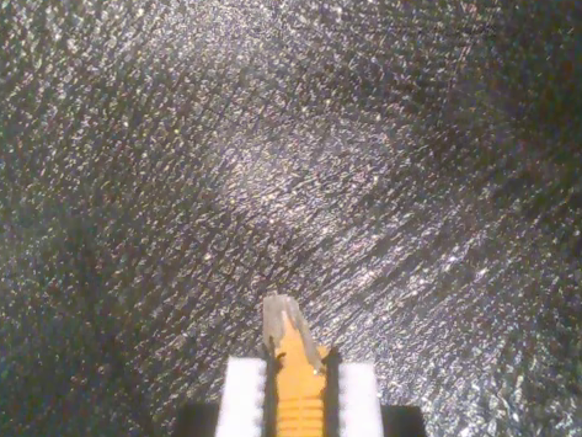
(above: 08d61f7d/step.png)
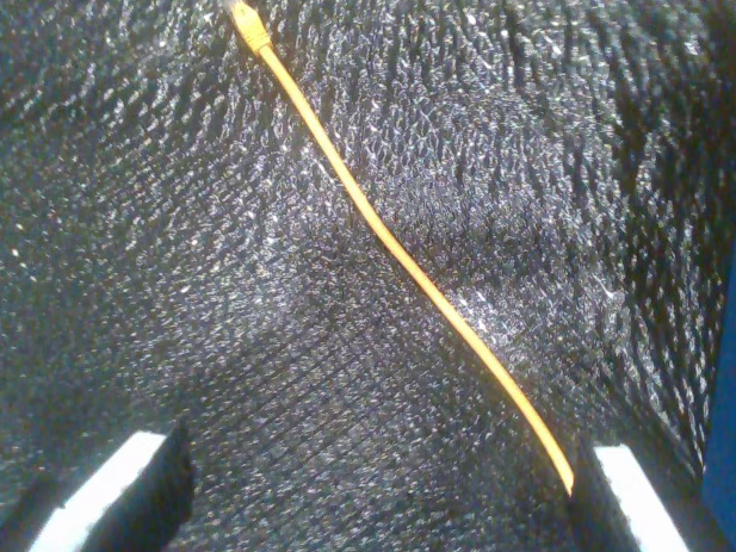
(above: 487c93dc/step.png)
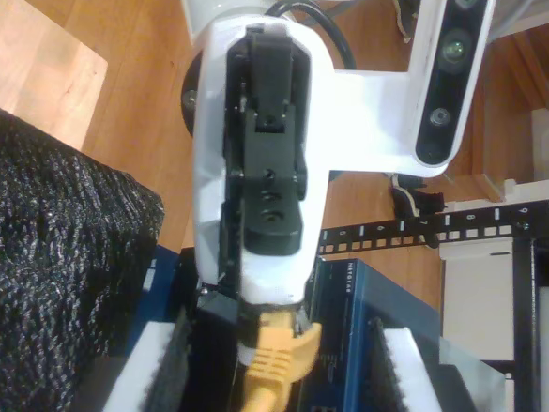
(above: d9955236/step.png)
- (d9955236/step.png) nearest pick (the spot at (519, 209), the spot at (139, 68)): spot at (519, 209)
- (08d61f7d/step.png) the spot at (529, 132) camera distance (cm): 39.6
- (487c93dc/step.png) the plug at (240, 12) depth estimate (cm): 39.9
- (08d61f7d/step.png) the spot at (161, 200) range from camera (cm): 38.0
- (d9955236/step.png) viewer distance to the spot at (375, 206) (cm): 284.0
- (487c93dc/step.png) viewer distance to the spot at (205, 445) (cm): 36.1
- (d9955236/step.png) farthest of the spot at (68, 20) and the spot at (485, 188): spot at (485, 188)
